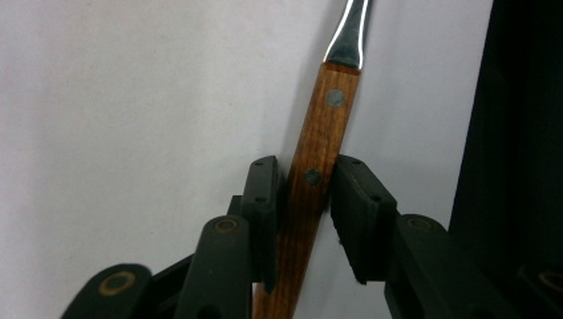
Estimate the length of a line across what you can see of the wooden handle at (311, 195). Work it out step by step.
Real size ≈ 1.2 cm
Opposite edges: (288, 189), (325, 199)
Size in the image = √((325 − 288)² + (199 − 189)²) = 38 px
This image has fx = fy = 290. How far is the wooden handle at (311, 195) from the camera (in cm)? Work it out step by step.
Depth = focal length × real size / size in the image = 290 × 1.2 / 38 = 9.2 cm
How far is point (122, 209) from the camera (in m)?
0.108
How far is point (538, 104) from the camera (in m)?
0.107
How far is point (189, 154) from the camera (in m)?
0.106
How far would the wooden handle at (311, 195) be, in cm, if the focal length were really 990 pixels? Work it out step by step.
Depth = focal length × real size / size in the image = 990 × 1.2 / 38 = 31.3 cm
